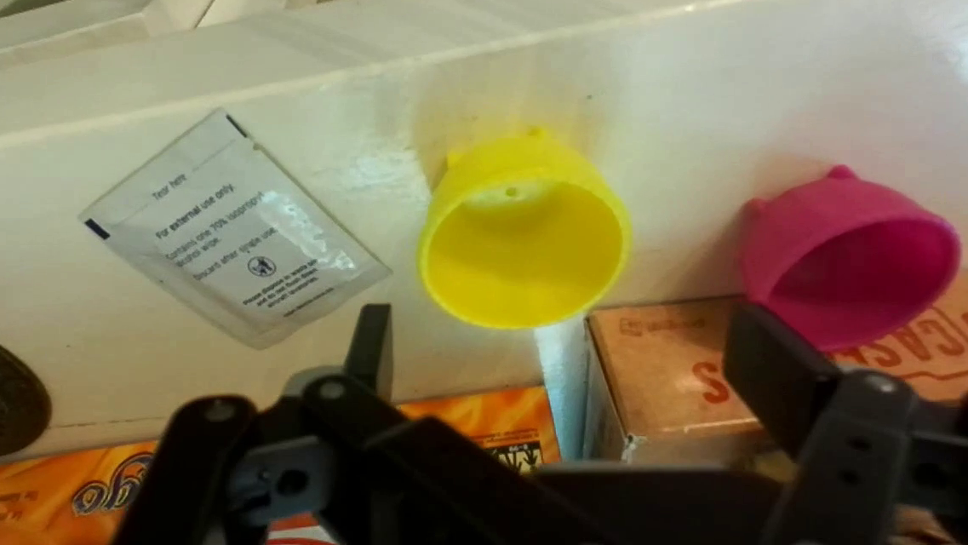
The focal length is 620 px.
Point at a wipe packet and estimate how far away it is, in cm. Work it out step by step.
Position in the image: (238, 229)
Opposite edges: (147, 162), (313, 320)
Span in pixels = √((313 − 147)² + (320 − 162)²) = 229 px
Physical span ≈ 7.9 cm
Distance from the camera = focal length × physical span ÷ span in pixels = 620 × 7.9 ÷ 229 = 21.4 cm
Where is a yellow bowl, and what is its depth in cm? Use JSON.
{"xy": [522, 248], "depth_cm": 19.8}
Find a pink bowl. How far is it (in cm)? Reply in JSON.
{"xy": [841, 255], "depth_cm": 21.1}
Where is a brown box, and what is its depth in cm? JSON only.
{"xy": [663, 358], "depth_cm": 21.6}
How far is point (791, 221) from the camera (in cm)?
18.7
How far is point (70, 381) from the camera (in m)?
0.243
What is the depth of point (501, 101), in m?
0.176
